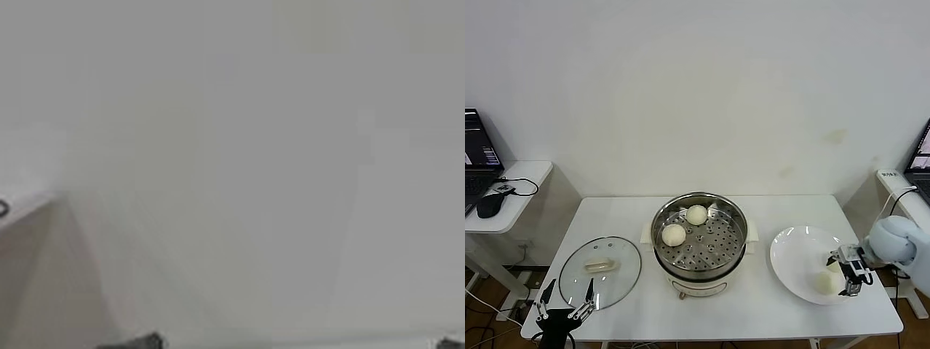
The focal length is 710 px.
[request] What depth does the camera see the spot at pixel [330, 157] at?
[reply] 73.1 cm
[request] Looking from the camera, how much further away is the spot at pixel [11, 334] than the spot at pixel [378, 28]?
[reply] 11.0 cm
[request] how far is it the spot at pixel [150, 221] to the spot at pixel [11, 334]
[reply] 21.4 cm
[request] Give the depth of the spot at pixel [386, 172] relative to the camera.
[reply] 72.5 cm
[request] So is the spot at pixel [384, 268] further from the camera than 200 cm, would you say?
[reply] no
[request] Depth estimate for the spot at pixel [150, 221], please.
[reply] 77.0 cm
[request] How far from the camera would you say the spot at pixel [24, 61] is?
[reply] 76.5 cm
[request] How far is the spot at pixel [378, 28] located from the spot at pixel [386, 172]?
[reply] 14.7 cm
